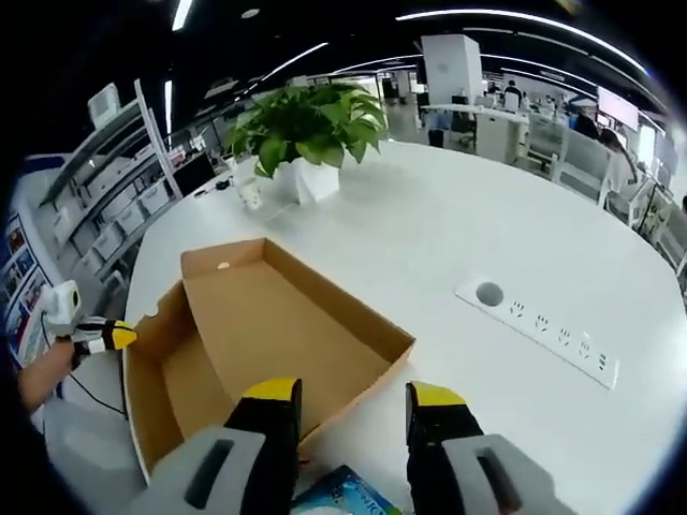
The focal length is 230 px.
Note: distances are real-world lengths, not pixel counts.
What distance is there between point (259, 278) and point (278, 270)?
3.5 centimetres

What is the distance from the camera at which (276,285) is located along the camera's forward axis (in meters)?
0.319

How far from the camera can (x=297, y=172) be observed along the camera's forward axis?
45.8 cm

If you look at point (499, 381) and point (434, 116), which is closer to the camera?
point (499, 381)

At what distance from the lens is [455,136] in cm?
324.2

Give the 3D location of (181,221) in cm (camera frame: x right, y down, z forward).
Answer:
(-75.1, -24.1, 75.2)

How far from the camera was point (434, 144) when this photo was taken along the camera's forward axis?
314.3 cm

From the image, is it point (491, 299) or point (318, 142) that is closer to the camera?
point (491, 299)

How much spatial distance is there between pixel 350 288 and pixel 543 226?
41.5cm

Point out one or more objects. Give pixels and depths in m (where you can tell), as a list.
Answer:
- power strip (542,330): 0.211 m
- box (267,333): 0.228 m
- blue-and-white soft packet (341,496)

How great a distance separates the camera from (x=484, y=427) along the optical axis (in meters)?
0.162

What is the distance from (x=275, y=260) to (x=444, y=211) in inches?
13.12

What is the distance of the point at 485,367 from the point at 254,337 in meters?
0.251

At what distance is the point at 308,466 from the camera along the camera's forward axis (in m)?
0.165

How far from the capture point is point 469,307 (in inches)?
10.39

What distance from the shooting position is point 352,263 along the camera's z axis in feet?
1.172

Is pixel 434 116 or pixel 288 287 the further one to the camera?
pixel 434 116

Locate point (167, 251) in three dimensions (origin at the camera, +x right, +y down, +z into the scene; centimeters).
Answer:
(-63.8, -8.7, 57.7)
